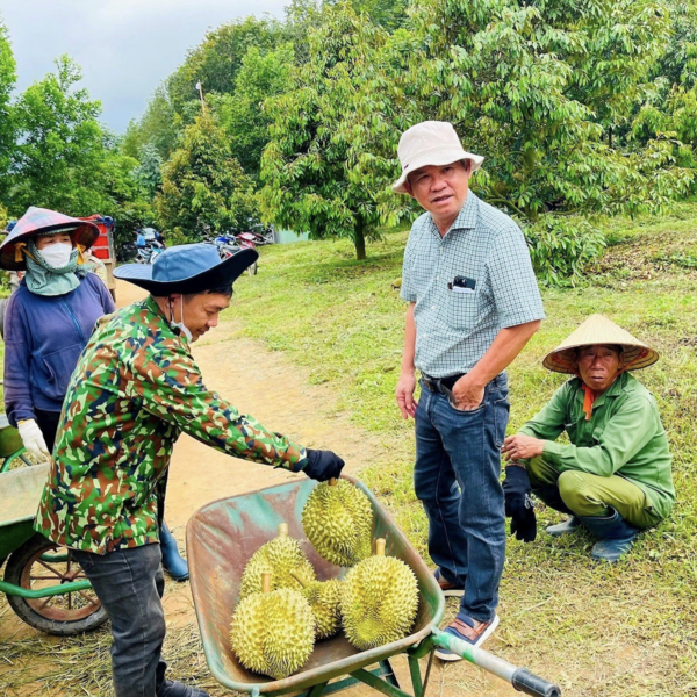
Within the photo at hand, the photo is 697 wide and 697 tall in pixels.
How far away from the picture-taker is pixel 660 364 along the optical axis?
526cm

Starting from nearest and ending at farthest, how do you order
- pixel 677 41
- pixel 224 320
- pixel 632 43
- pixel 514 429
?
pixel 514 429 < pixel 632 43 < pixel 224 320 < pixel 677 41

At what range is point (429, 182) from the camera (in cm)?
249

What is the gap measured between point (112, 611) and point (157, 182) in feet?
114

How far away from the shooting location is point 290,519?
288 centimetres

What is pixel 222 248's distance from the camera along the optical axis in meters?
18.1

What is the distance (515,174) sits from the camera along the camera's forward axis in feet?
32.9

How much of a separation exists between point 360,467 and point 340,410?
4.59 feet

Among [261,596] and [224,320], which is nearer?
[261,596]

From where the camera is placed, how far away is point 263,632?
6.84ft

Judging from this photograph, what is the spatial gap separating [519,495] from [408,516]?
1.10 metres

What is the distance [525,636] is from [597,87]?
9209 millimetres

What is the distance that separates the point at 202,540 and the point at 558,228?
8.00m

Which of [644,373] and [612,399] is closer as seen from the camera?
[612,399]

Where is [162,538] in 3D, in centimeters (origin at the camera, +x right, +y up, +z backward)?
(-109, -111, -362)

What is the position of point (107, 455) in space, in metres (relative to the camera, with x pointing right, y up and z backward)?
(-0.82, -0.36, -2.10)

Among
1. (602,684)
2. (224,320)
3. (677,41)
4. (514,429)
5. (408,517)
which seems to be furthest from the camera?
(677,41)

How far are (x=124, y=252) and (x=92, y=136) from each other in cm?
530

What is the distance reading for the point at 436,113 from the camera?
33.9 feet

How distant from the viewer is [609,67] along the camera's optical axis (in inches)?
369

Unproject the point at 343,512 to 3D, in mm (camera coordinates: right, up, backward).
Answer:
(-21, -654, -2469)

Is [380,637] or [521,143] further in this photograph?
[521,143]

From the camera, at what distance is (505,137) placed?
9.97 m
